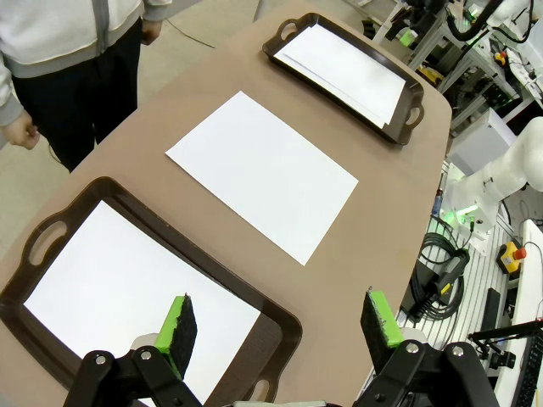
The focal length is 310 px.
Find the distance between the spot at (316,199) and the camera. 21.2 in
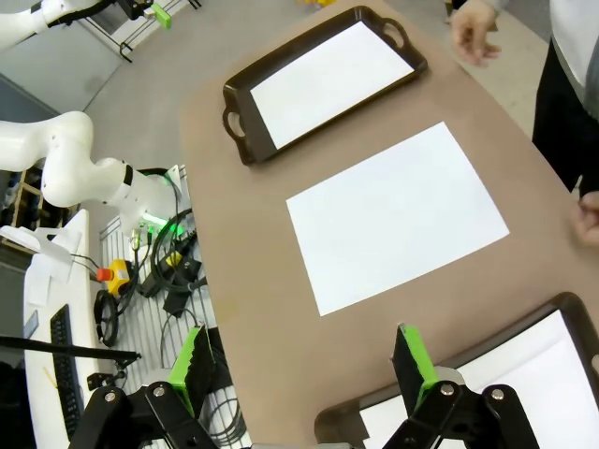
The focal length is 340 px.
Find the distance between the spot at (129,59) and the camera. 130.5 in
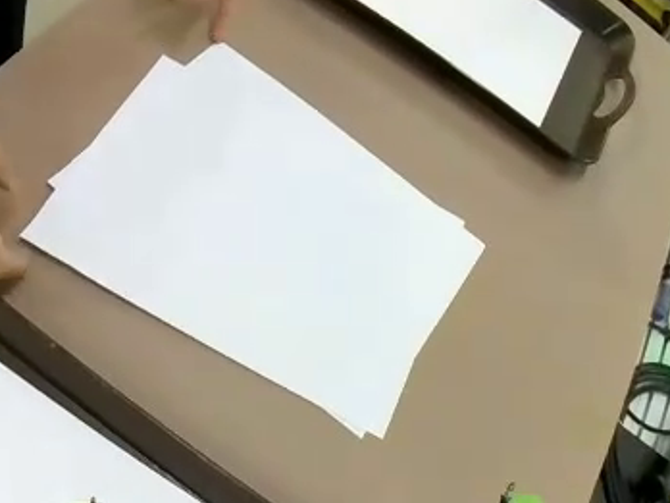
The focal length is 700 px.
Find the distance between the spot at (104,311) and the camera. 18.0 in
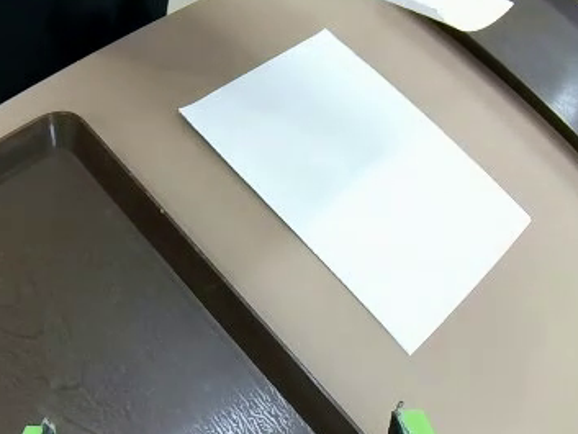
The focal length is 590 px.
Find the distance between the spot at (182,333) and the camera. 16.9 in
